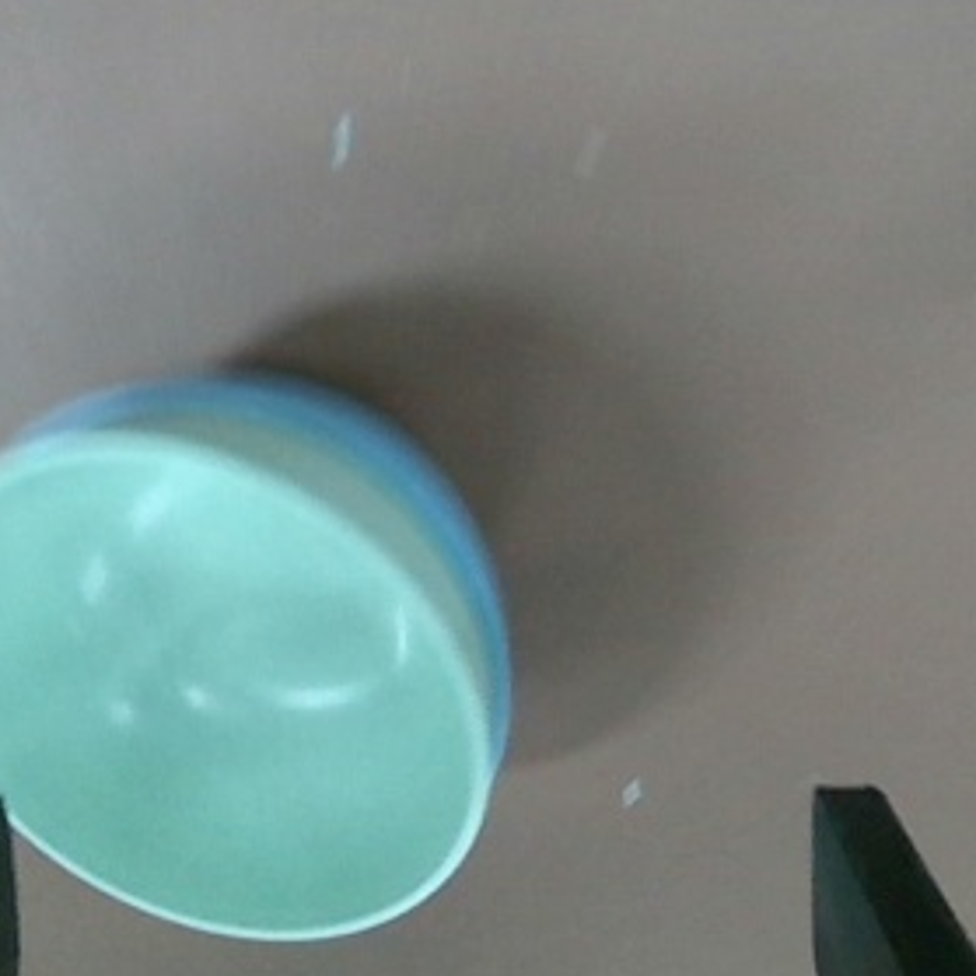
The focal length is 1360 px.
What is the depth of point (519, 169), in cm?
30.7
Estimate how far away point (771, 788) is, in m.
0.343
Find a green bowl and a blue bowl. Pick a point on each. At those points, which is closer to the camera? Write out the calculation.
Green bowl: at (211, 690), depth ≈ 33.3 cm
Blue bowl: at (456, 519), depth ≈ 29.8 cm
Depths: 29.8 < 33.3
Closer to the camera: blue bowl
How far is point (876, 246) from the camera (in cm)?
29.7
